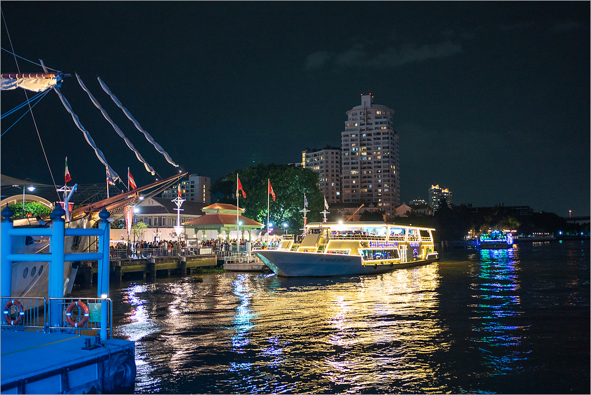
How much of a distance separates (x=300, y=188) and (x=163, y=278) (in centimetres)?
3471

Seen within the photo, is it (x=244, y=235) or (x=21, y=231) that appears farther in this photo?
(x=244, y=235)

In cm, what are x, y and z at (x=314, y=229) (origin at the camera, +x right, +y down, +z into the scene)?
(177, 307, 4653)

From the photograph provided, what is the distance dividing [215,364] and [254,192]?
214 feet

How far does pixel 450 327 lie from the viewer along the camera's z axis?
20.5m

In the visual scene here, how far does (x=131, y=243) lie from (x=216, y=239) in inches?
465

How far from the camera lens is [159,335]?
18688mm

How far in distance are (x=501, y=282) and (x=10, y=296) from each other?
34296 mm

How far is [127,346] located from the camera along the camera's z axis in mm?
10539

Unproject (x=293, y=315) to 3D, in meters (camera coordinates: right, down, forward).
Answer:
(-0.10, 5.57, 23.30)

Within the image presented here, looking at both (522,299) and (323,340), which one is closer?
(323,340)

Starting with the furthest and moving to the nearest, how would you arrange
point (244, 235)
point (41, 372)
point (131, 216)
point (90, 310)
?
point (244, 235), point (131, 216), point (90, 310), point (41, 372)

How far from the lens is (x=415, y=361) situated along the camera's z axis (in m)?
15.5

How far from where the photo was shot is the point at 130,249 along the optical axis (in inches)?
1686

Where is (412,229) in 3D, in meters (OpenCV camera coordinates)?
(14.52, 4.04, 61.22)

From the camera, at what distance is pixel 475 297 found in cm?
2994

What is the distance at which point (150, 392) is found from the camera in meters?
12.5

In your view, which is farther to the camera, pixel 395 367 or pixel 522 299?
pixel 522 299

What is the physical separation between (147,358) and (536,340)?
13851mm

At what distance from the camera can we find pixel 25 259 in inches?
488

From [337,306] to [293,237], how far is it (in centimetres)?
2269

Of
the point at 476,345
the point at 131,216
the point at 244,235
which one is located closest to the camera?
the point at 476,345

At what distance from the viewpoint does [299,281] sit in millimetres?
39188
